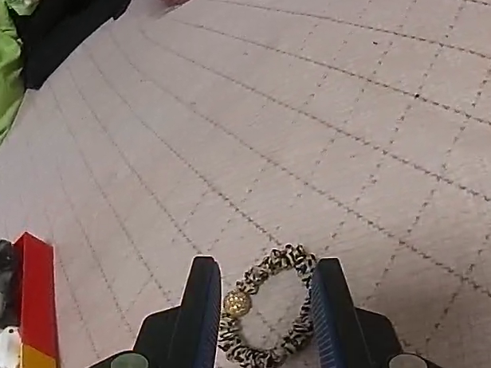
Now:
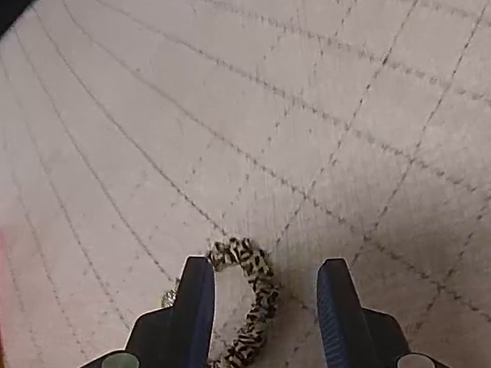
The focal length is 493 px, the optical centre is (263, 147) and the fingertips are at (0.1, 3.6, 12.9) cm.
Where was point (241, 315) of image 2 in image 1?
[295, 310]
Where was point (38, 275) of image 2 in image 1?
[98, 286]
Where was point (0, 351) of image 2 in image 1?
[58, 356]
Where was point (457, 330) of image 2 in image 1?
[478, 313]
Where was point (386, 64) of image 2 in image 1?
[418, 99]
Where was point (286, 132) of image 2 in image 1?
[332, 157]
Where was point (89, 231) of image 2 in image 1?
[150, 246]
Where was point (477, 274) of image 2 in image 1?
out of view
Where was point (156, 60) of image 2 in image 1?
[208, 95]
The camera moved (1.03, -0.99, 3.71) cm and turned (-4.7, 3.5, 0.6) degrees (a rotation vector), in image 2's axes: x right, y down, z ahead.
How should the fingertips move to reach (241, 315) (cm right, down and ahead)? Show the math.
Match in image 1: (295, 310)
Lens distortion: small
With the camera's turn undone = (295, 310) rotated by (4.7, -3.5, -0.6) degrees = (266, 266)
Parallax in y = 266 - 315 = -49 px
Pixels from centre = 266 - 147 = 119 px
Depth = (focal length × move down - pixels from centre × move ahead) / parallax = (493 × (-0.99) - 119 × 3.71) / (-49) = (-488.07 - 441.49) / (-49) = -929.56 / (-49) = 19.0 cm
Right of the camera ≈ -0.9 cm
Down from the camera ≈ 6.8 cm
Offset = (right, down, depth) - fingertips = (-0.9, 6.8, 19.0) - (0.1, 3.6, 12.9) = (-1.0, 3.2, 6.1) cm
Would the fingertips close on that exact spot? no
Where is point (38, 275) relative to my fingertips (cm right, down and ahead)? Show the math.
Match in image 1: (98, 286)
Lens distortion: too large to triangulate
Estimated depth ≈ 29.6 cm
Right of the camera ≈ -15.0 cm
Down from the camera ≈ 8.5 cm
Offset = (right, down, depth) - fingertips = (-15.0, 8.5, 29.6) - (0.1, 3.6, 12.9) = (-15.1, 4.9, 16.7) cm
Would the fingertips close on that exact spot? no
